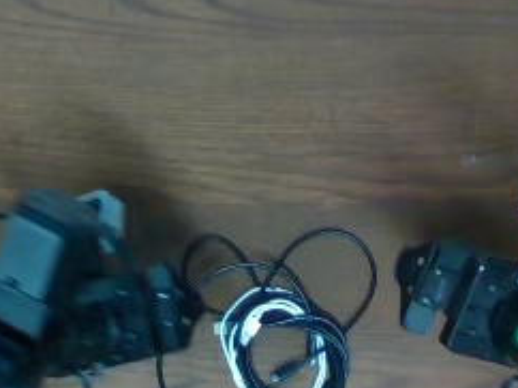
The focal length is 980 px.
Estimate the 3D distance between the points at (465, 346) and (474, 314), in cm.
2.3
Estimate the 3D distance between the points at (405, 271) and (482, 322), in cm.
8.2
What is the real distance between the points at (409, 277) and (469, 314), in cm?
7.4
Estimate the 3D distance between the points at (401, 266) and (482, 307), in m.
0.09
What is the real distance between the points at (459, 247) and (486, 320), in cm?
5.1
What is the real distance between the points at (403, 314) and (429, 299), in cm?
2.1
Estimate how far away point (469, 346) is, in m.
0.65
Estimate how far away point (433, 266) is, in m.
0.65
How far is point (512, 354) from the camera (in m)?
0.62
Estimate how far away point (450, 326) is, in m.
0.65
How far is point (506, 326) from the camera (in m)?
0.63
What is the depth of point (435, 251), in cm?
65.0
